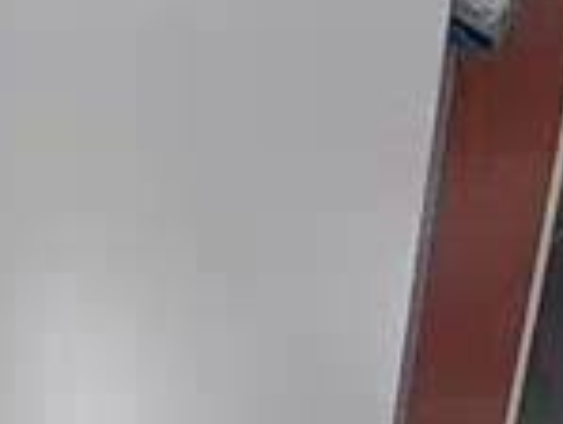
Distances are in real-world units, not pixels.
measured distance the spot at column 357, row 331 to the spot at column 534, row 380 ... 119.2 in
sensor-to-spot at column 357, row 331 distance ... 22.4 in
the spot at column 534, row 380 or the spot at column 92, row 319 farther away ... The spot at column 534, row 380
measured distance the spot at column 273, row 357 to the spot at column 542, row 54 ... 97.3 in
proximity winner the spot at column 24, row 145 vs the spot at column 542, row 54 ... The spot at column 24, row 145
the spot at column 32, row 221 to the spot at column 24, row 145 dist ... 1.3 in
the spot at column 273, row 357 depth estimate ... 19.6 in
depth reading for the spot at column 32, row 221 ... 13.6 in
